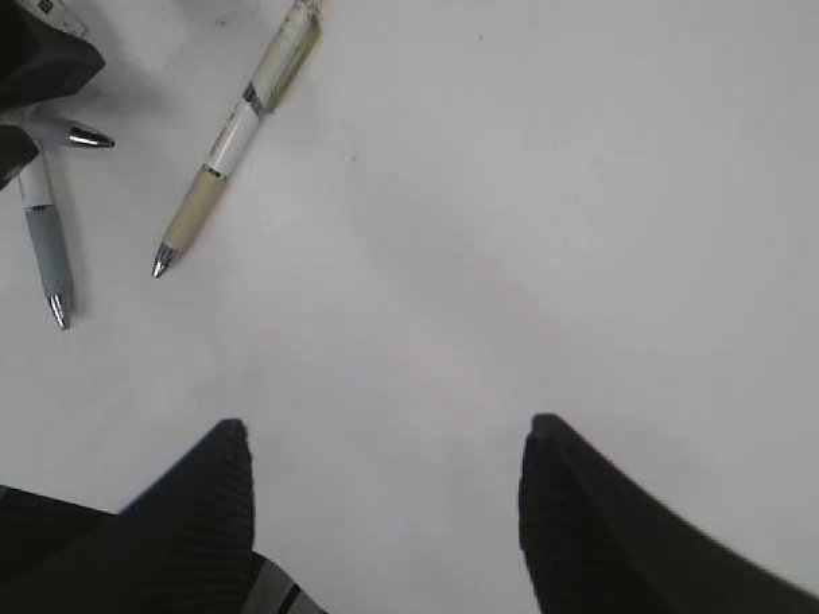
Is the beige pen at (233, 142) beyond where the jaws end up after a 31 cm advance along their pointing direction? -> No
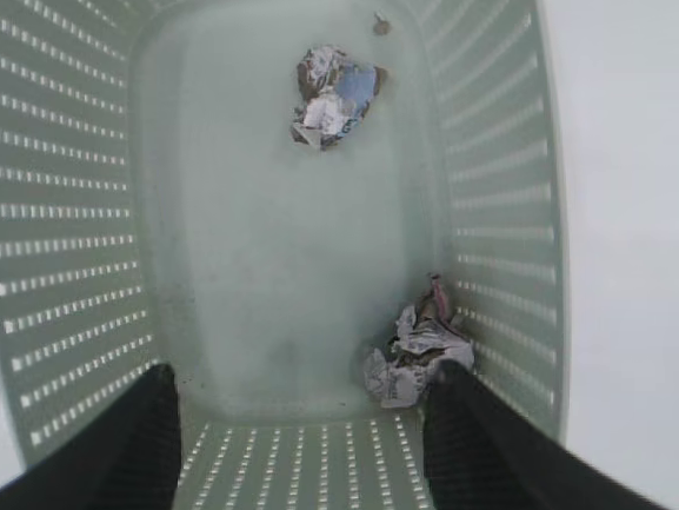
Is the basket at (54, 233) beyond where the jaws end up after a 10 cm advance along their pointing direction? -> No
